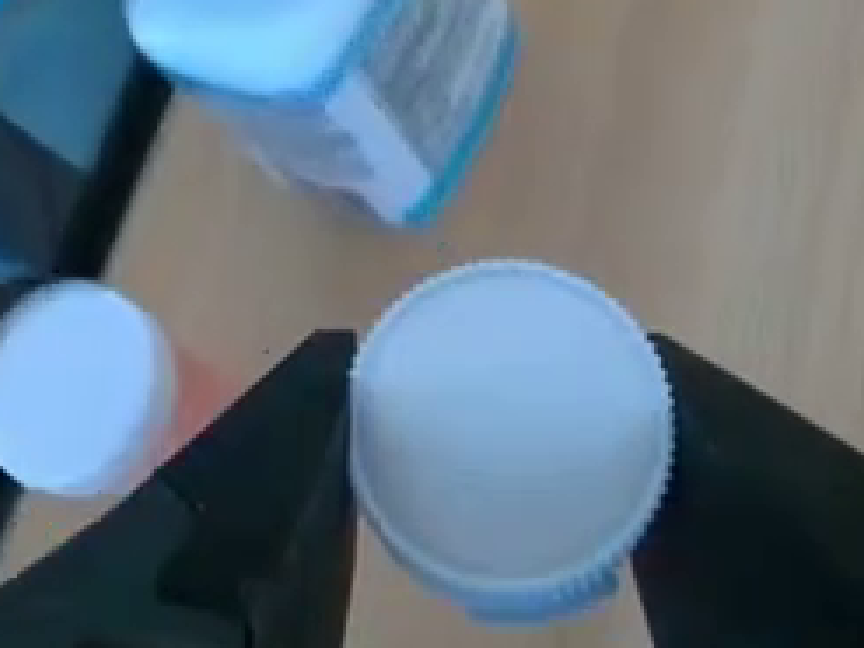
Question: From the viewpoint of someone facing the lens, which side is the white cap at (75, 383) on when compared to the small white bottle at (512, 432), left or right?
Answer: right

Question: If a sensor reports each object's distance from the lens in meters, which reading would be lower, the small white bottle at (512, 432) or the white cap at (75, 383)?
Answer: the small white bottle

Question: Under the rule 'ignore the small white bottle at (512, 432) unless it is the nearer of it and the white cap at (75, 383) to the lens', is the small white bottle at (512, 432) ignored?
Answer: no

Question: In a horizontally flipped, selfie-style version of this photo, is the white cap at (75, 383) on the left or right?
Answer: right

